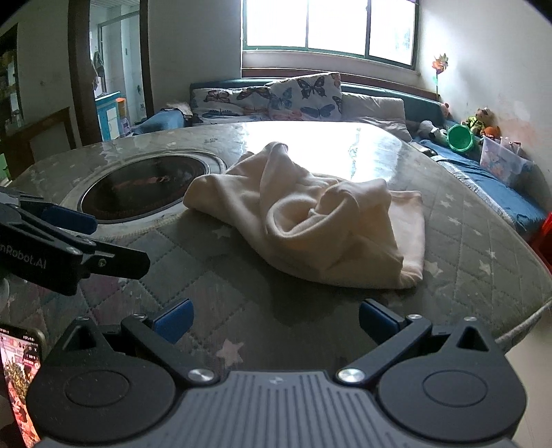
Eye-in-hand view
Prompt: At what distance from the camera does the spot at [302, 361] appear?
Response: roughly 15.7 centimeters

Prompt: I'd like the distance from the camera to the spot at [374, 285].
Response: roughly 19.8 centimeters

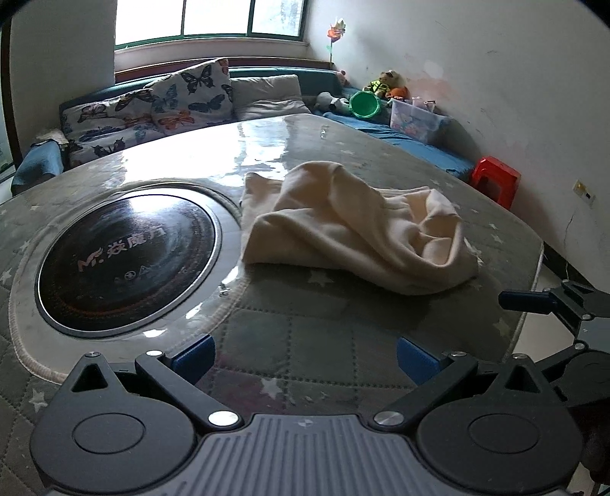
Prompt: At what distance from the camera does the spot at [301, 65] appear?
Response: roughly 216.7 centimeters

Prompt: I'd like the distance from the camera to the spot at [406, 293].
Response: roughly 24.1 centimeters

